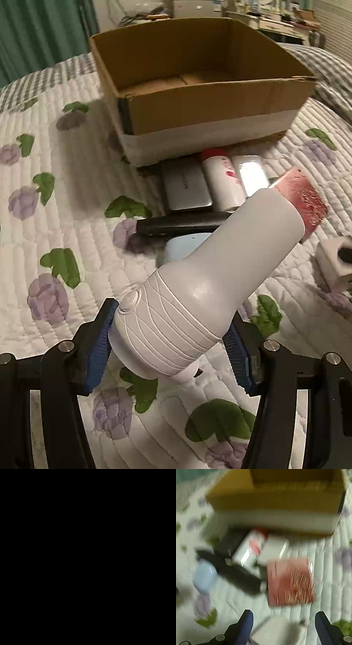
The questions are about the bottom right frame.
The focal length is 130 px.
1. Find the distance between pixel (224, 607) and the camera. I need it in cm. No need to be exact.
18 centimetres
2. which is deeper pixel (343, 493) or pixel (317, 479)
Pixel (317, 479)
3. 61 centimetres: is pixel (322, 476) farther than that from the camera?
No
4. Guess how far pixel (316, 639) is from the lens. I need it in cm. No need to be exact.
13 centimetres
